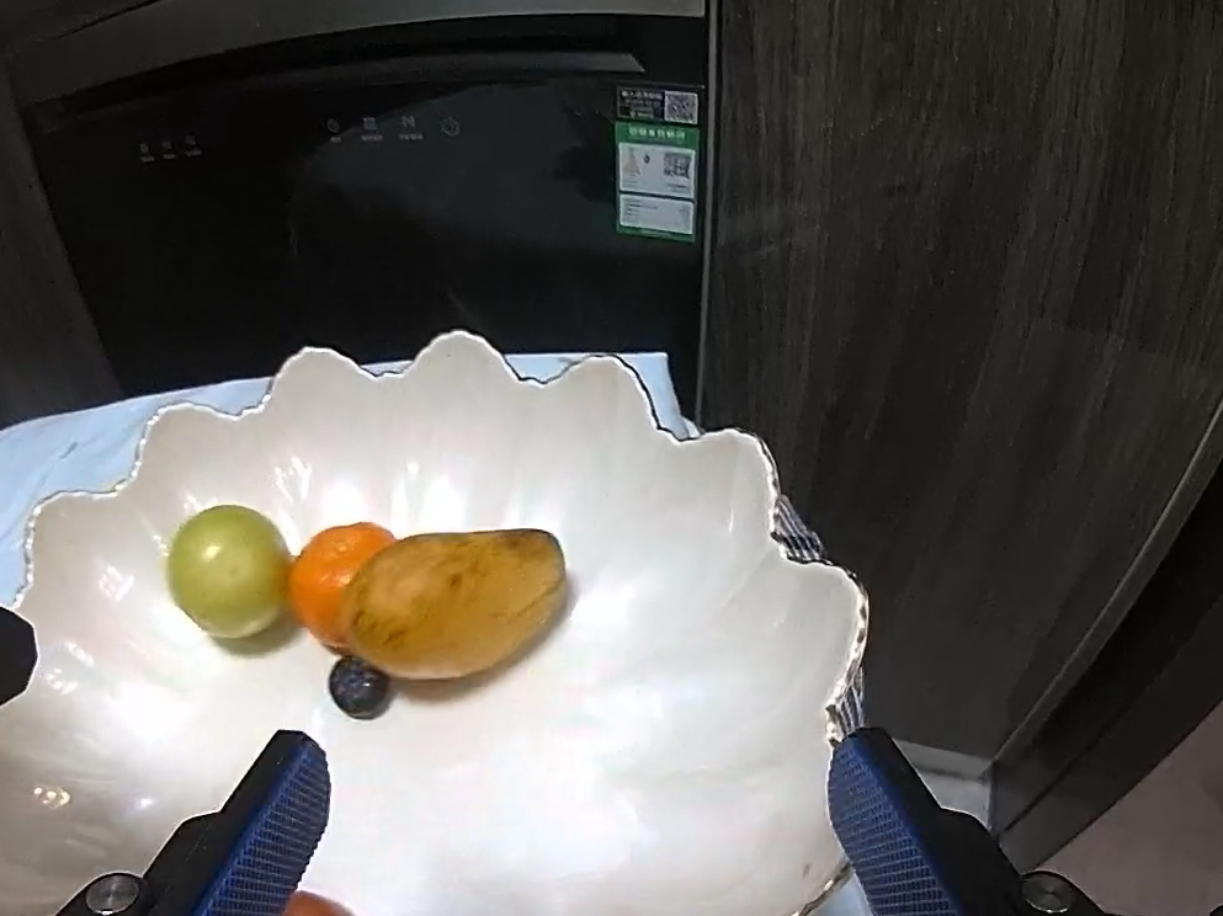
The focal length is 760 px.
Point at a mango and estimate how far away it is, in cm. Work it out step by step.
Pixel: (432, 607)
Edge pixels: (450, 533), (457, 677)
Span in the image = √((457 − 450)² + (677 − 533)²) = 144 px
Actual span ≈ 4.4 cm
Depth = focal length × actual span ÷ span in the image = 760 × 4.4 ÷ 144 = 23.2 cm
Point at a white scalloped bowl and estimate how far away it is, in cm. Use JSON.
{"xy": [577, 846], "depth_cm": 20.7}
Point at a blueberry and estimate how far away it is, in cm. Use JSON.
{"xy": [357, 685], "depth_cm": 23.7}
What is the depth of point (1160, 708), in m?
0.38
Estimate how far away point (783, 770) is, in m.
0.18
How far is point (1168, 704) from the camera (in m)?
0.37
